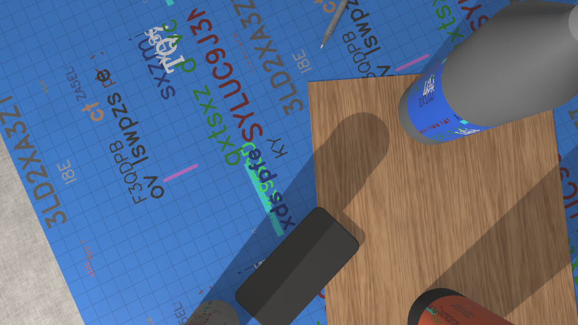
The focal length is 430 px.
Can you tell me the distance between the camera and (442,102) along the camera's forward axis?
41.8 centimetres

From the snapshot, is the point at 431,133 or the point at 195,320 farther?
the point at 431,133

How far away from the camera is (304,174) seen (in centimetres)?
55.9

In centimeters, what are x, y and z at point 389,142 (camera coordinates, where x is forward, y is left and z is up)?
(56.2, -13.0, 2.6)

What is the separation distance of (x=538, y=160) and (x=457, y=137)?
161 mm

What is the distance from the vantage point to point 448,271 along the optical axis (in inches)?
21.69

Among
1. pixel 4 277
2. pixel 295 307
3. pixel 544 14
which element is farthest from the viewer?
pixel 4 277

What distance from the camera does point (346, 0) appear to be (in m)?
0.568

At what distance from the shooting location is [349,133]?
1.844 feet

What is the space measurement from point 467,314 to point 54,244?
1.621 feet

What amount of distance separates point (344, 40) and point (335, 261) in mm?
287

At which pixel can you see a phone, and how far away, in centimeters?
[297, 269], 54.1 centimeters

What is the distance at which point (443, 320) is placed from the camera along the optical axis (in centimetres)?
45.6

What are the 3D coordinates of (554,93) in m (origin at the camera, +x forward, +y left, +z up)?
(0.313, -0.192, 0.050)

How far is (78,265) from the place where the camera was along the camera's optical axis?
547 mm

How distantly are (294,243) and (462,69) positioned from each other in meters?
0.291

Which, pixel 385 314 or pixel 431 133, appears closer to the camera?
pixel 431 133

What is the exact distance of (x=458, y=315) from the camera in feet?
1.462
